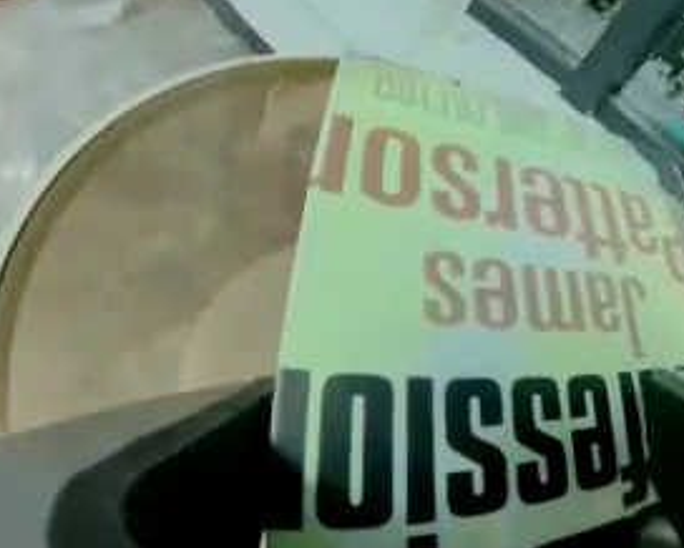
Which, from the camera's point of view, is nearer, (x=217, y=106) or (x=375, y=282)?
(x=375, y=282)

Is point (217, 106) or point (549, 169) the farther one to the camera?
point (217, 106)

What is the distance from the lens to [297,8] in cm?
76.9

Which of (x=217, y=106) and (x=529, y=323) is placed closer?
(x=529, y=323)

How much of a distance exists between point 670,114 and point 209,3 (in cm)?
154.1

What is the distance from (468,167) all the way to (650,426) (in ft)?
0.331

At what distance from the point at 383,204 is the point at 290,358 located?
4.8 cm

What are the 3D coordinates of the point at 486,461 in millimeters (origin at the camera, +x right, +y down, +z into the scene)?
(35, 52, 94)

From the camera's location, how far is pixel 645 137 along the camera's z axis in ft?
1.862

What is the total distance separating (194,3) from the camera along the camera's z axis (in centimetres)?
111.6

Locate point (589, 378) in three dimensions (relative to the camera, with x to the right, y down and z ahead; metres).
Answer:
(0.071, 0.035, 0.097)

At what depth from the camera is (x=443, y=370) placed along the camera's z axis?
100 mm

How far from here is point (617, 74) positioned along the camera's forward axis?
19.81 inches

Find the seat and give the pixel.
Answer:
(134, 277)

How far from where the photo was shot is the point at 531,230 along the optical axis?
99 millimetres

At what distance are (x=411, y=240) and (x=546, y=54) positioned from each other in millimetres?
803

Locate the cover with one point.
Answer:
(499,302)

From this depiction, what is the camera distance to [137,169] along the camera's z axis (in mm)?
286

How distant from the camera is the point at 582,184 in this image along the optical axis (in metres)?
0.106
